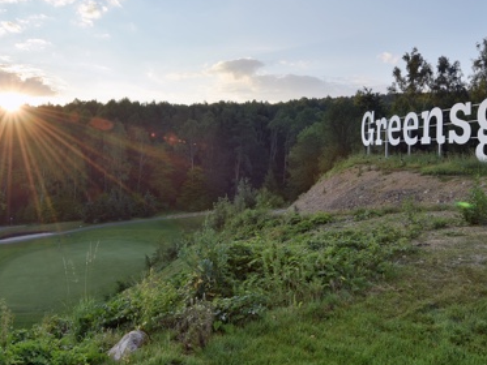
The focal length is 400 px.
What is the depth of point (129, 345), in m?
3.627
